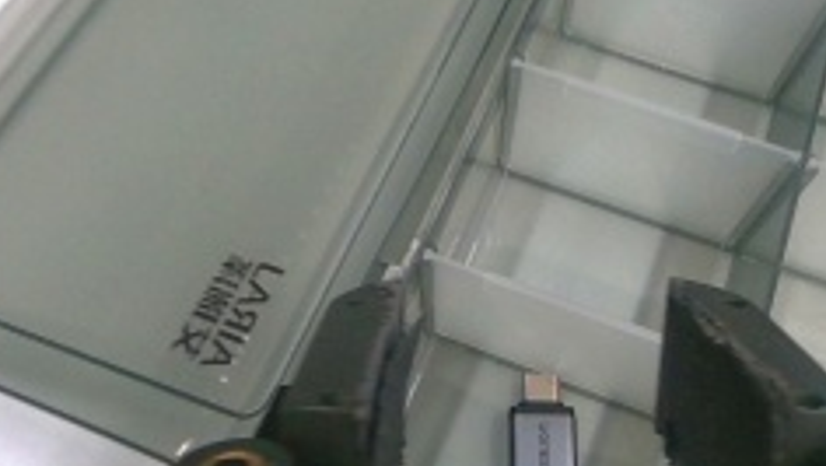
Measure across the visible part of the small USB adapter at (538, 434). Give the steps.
Actual span ≈ 1.5 cm
Opposite edges: (509, 434), (575, 434)
Apparent span = 575 - 509 = 66 px
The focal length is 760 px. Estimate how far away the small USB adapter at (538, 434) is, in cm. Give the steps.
Distance = focal length · actual span / apparent span = 760 · 1.5 / 66 = 17.3 cm
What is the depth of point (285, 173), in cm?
19.5
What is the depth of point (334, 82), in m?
0.206
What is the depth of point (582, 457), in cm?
17.0
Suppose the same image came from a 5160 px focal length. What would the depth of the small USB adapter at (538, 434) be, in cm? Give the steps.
Distance = focal length · actual span / apparent span = 5160 · 1.5 / 66 = 117.3 cm
